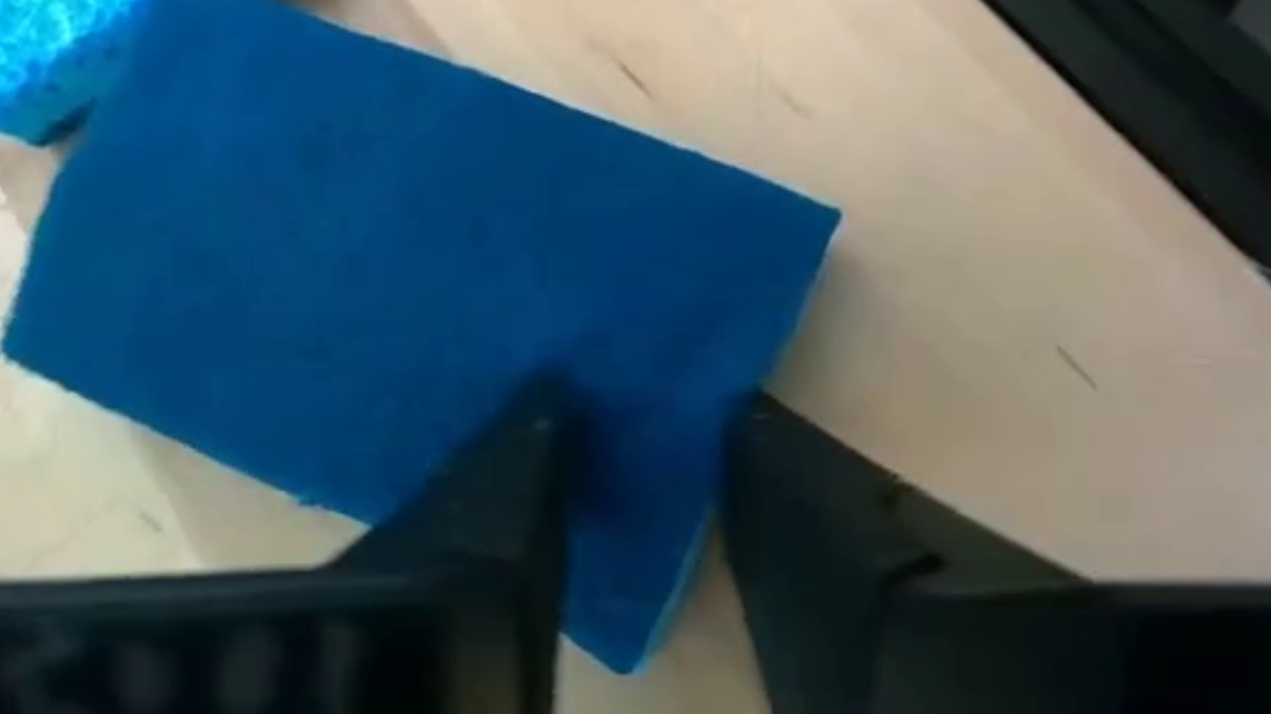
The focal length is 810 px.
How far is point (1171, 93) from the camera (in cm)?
10.9
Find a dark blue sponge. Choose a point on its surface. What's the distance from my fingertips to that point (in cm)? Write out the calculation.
Where the fingertips would meet: at (654, 413), depth ≈ 11.0 cm
Dark blue sponge: at (357, 236), depth ≈ 10.0 cm
Forward = object depth - fingertip depth = 10.0 - 11.0 = -1.0 cm
Right of the fingertips ≈ -3.7 cm
Down from the fingertips ≈ -2.3 cm
Distance = sqrt(forward^2 + right^2 + down^2) = sqrt((-1.0)^2 + (-3.7)^2 + (-2.3)^2) = 4.5 cm
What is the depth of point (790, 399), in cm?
11.0
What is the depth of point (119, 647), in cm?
3.6
